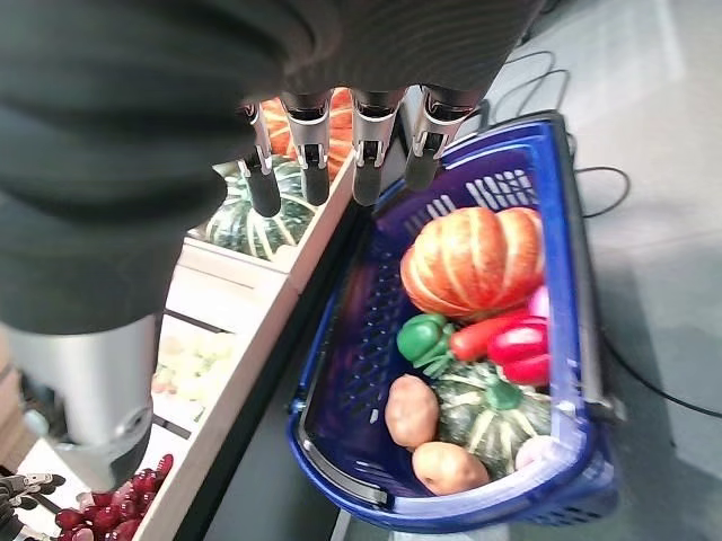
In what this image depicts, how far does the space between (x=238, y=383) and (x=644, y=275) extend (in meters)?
0.65

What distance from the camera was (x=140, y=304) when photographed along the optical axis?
0.07 metres

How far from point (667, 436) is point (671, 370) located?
92 millimetres

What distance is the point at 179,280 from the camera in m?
0.65

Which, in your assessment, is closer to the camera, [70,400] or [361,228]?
[70,400]

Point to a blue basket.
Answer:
(349, 371)

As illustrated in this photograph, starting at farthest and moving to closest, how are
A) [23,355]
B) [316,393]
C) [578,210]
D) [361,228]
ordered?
[361,228] > [316,393] > [578,210] > [23,355]

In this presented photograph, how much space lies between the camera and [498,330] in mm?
442

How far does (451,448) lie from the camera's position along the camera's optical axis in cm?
43.8

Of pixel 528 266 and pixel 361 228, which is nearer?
pixel 528 266

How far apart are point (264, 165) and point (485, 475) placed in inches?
16.92

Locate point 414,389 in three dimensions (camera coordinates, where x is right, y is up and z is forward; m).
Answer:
(0.096, -0.139, 0.497)

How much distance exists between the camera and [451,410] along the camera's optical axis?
1.594 feet

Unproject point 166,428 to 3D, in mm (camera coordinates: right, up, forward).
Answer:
(-259, -202, 523)

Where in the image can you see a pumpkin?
(474, 259)

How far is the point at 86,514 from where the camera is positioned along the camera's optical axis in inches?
16.34

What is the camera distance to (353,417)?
1.525ft

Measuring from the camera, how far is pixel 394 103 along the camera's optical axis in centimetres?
11.5

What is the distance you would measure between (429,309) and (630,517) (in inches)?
13.82
